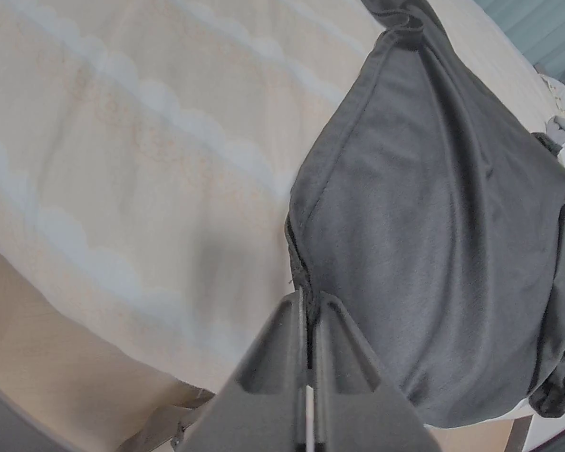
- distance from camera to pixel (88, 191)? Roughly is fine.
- Its depth is about 9 centimeters.
